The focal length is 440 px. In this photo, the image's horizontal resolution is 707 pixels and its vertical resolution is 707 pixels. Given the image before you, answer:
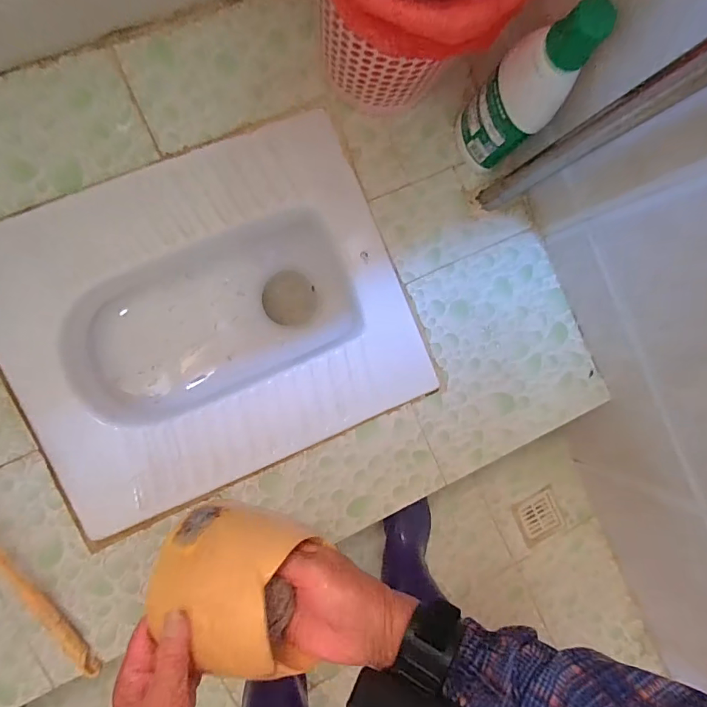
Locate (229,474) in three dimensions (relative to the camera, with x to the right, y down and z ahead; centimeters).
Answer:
(-17.1, 16.8, 59.5)

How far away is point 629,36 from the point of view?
40.8 cm

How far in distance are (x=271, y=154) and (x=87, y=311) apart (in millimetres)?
334

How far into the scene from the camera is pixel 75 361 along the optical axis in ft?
1.92

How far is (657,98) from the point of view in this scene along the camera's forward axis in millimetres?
375

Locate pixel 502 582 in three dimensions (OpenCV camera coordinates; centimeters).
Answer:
(29.1, 45.1, 84.5)

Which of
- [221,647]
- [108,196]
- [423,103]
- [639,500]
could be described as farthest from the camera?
[639,500]

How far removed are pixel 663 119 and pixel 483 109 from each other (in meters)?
0.21

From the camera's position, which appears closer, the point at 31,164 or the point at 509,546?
the point at 31,164

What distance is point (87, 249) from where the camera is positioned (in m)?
0.56

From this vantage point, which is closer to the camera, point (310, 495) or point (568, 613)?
point (310, 495)

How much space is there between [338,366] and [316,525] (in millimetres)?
226

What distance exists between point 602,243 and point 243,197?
47.0 cm

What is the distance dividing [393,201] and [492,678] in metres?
0.55

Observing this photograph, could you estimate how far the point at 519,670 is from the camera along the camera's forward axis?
271 millimetres

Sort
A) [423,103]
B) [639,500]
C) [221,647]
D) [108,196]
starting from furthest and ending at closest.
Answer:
[639,500] → [423,103] → [108,196] → [221,647]

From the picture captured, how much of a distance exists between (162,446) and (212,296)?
0.25 meters

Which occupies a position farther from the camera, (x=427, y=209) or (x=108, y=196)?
(x=427, y=209)

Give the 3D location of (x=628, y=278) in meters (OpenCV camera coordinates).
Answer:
(0.343, -0.092, 0.548)

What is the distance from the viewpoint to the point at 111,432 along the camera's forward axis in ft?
1.87

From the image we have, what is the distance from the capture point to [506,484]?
845 millimetres

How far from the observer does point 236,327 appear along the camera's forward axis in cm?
70.3

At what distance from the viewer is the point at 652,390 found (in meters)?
0.59
